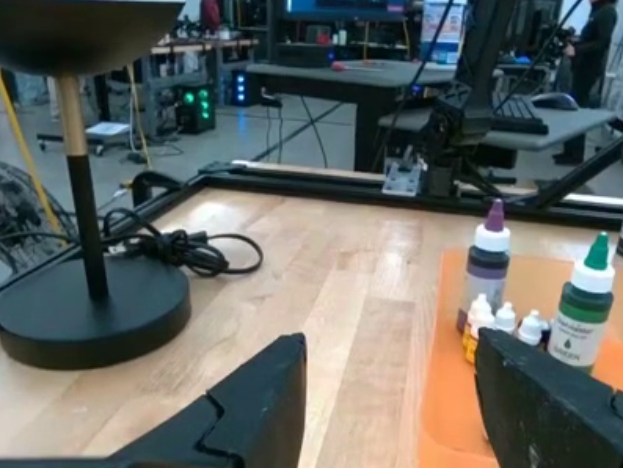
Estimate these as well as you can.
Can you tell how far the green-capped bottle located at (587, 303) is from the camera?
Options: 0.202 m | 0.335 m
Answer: 0.335 m
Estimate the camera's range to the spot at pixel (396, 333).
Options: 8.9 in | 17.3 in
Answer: 17.3 in
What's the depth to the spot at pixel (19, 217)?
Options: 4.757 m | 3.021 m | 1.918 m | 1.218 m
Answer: 1.918 m
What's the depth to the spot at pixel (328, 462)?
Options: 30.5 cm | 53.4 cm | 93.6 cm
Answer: 30.5 cm
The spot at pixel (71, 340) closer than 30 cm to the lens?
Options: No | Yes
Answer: No
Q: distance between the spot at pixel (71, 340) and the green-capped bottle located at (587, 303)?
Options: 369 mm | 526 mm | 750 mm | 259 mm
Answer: 369 mm
